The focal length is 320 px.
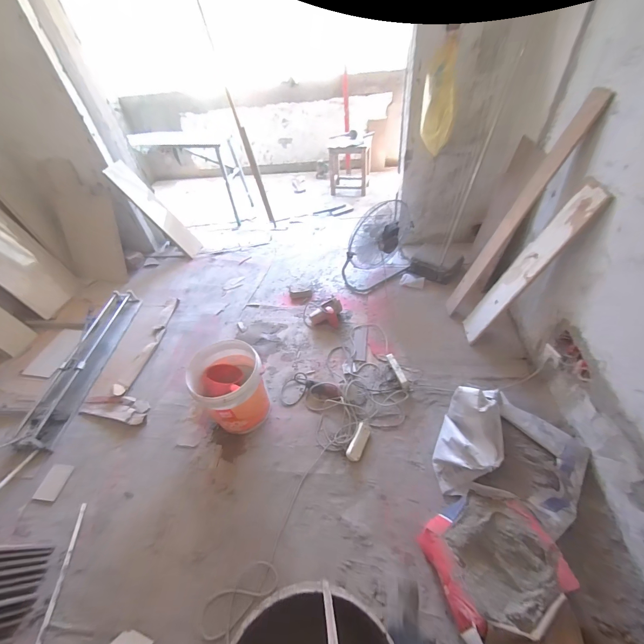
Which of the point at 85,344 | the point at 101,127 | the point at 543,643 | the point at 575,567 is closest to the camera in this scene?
the point at 543,643

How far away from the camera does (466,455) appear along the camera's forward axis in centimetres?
113.2

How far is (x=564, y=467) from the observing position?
110.2cm

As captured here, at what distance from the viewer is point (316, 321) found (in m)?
1.80

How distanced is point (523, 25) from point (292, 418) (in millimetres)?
1912

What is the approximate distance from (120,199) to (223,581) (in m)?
2.20

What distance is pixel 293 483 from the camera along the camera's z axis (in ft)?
4.18

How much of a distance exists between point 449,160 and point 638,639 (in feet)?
6.50

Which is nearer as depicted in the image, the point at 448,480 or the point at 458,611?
the point at 458,611

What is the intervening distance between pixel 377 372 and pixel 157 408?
108.2 cm

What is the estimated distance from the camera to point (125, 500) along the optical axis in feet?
4.10

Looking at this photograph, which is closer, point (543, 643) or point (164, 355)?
point (543, 643)

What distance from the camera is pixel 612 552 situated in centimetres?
100.2

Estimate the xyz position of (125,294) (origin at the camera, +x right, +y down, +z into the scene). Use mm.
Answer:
(-1220, -173, 1964)

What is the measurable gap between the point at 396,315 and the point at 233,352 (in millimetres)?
901

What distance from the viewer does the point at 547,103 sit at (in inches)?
51.72

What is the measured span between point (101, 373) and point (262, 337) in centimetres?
82.4

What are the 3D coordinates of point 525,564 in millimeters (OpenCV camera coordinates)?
(623, 742, 967)

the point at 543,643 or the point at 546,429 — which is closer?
the point at 543,643

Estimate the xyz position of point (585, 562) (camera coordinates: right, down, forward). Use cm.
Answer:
(85.8, 78.2, 103.0)

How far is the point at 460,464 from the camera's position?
3.837ft

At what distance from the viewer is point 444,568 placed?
0.98 meters

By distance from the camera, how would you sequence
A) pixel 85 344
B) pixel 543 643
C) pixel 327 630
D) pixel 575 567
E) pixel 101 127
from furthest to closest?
pixel 101 127
pixel 85 344
pixel 575 567
pixel 543 643
pixel 327 630
